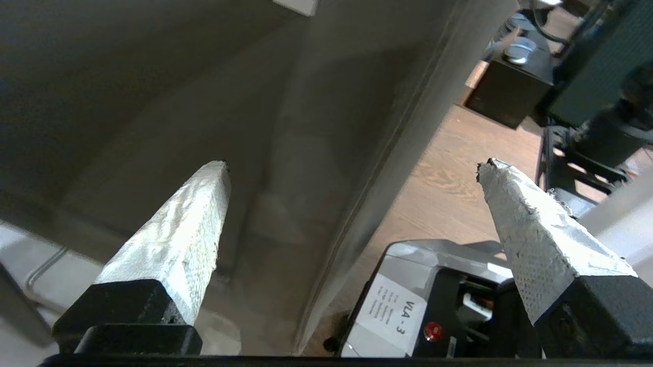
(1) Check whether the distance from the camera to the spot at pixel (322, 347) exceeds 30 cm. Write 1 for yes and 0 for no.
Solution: 1
